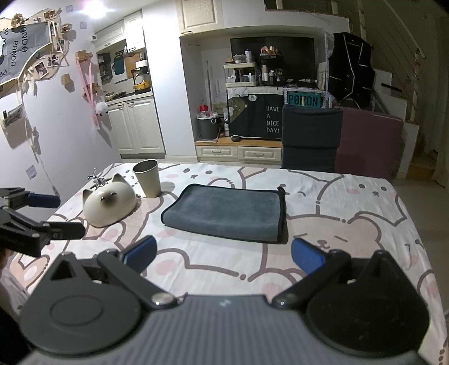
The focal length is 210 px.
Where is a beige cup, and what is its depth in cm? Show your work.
Pixel: (145, 180)
Edge pixels: (137, 180), (159, 177)
Size in pixels = sqrt((159 - 137)**2 + (180 - 177)**2) = 22 px
Actual size ~ 6.8 cm
Depth = focal length * actual size / size in pixels = 210 * 6.8 / 22 = 64.9 cm
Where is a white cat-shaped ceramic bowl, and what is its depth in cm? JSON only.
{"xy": [108, 204], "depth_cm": 52.7}
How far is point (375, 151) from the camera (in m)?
1.634
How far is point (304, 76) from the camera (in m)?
1.999
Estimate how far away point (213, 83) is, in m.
2.400
